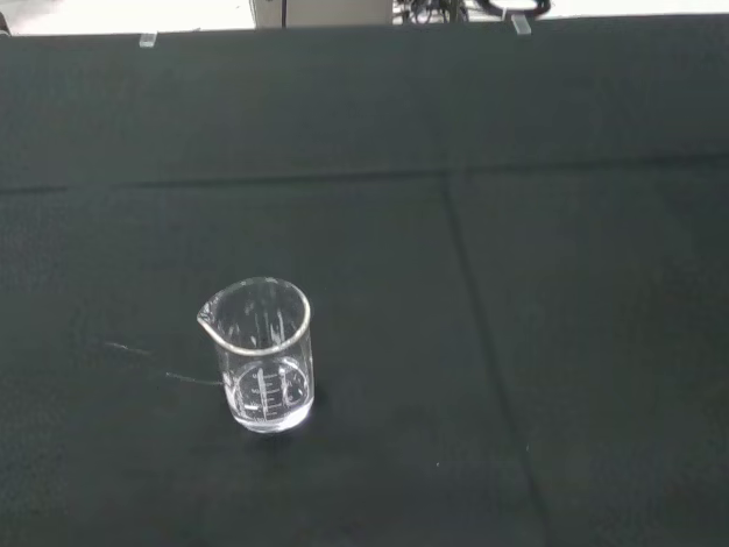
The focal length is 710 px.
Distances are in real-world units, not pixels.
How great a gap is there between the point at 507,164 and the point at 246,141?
0.282 meters

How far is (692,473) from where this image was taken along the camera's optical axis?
49.6cm

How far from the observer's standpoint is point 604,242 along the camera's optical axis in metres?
0.663

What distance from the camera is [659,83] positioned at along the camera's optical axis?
86.8cm

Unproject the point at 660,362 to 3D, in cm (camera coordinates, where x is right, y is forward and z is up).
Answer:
(23.4, 56.4, -7.0)

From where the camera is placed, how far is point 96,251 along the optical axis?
65.1cm

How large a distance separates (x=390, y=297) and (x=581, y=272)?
17.4 centimetres

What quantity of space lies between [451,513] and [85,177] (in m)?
0.497

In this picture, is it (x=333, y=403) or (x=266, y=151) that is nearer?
(x=333, y=403)

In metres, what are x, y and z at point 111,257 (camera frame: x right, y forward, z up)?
(-0.228, 0.646, 0.014)

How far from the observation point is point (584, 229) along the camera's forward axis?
0.676 meters

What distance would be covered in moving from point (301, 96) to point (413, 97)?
0.438ft

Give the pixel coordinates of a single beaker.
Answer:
(261,356)

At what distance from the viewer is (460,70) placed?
88.7 cm

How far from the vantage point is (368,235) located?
0.669 m

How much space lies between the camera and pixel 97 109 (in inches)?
32.21

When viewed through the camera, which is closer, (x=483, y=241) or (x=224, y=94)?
(x=483, y=241)
